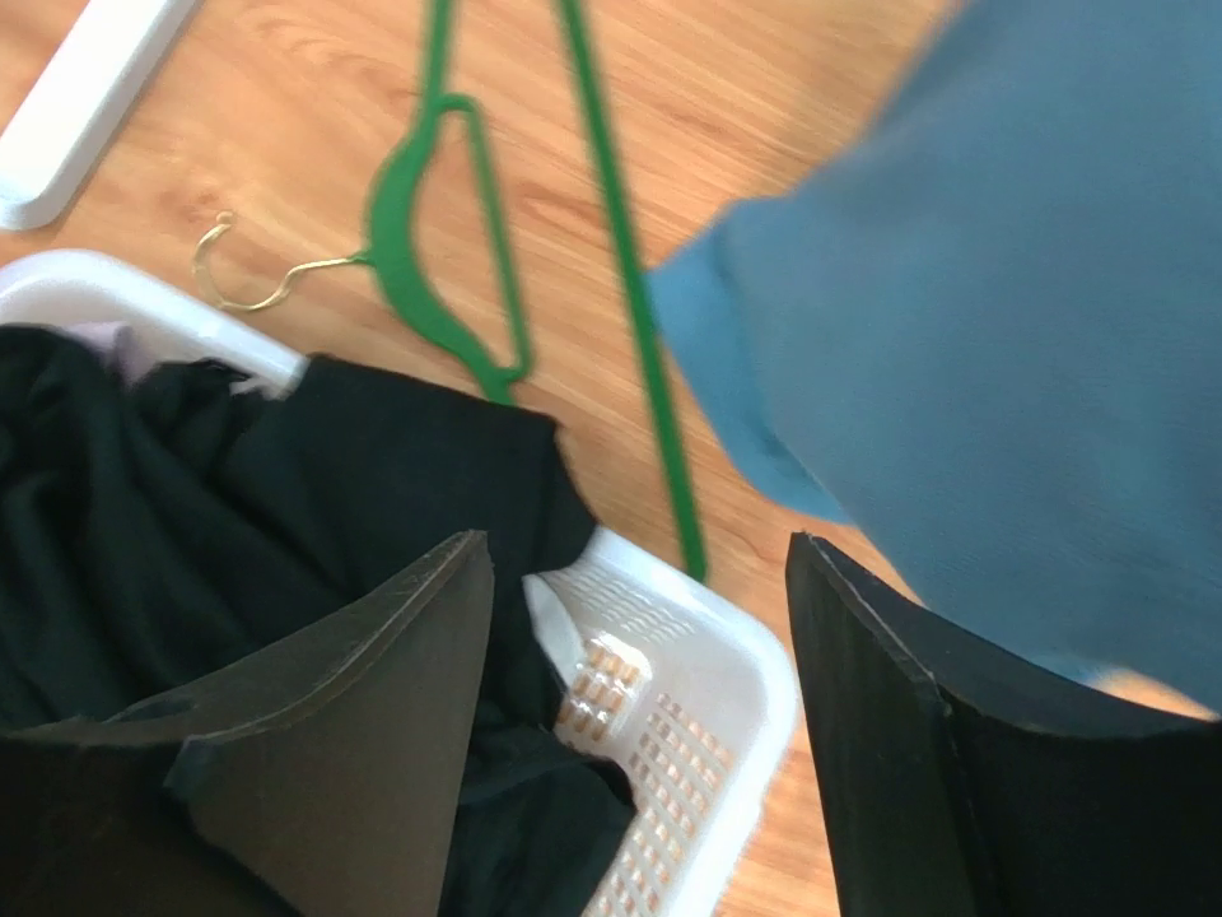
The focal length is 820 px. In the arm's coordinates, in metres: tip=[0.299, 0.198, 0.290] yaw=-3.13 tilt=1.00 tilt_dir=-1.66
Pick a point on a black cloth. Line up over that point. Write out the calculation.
Black cloth: pixel (99, 533)
Spot straight below the gripper: (584, 550)
Offset right in the image ≈ -0.156 m
Offset up in the image ≈ 0.007 m
Image right, in the arm's axes = (cos(yaw), sin(yaw)) = (cos(-3.13), sin(-3.13)) = (-1.000, -0.012)
Image up, in the arm's axes = (-sin(yaw), cos(yaw)) = (0.012, -1.000)
Move = offset right · image right + offset up · image up = -0.156 · (-1.000, -0.012) + 0.007 · (0.012, -1.000) = (0.156, -0.005) m
Target = tip + move = (0.299, 0.198) + (0.156, -0.005) = (0.455, 0.193) m
Length of the move = √(0.156² + (-0.005)²) = 0.156 m
Lined up before moving (within 0.02 m)? 0.156 ≥ 0.02, so no
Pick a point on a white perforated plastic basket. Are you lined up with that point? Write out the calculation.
White perforated plastic basket: pixel (682, 704)
Spot straight below the gripper: (584, 550)
Offset right in the image ≈ 0.040 m
Offset up in the image ≈ -0.062 m
Image right, in the arm's axes = (cos(yaw), sin(yaw)) = (cos(-3.13), sin(-3.13)) = (-1.000, -0.012)
Image up, in the arm's axes = (-sin(yaw), cos(yaw)) = (0.012, -1.000)
Move = offset right · image right + offset up · image up = 0.040 · (-1.000, -0.012) + (-0.062) · (0.012, -1.000) = (-0.041, 0.062) m
Target = tip + move = (0.299, 0.198) + (-0.041, 0.062) = (0.258, 0.260) m
Length of the move = √((-0.041)² + 0.062²) = 0.074 m
Lined up (within 0.02 m)? 0.074 ≥ 0.02, so no
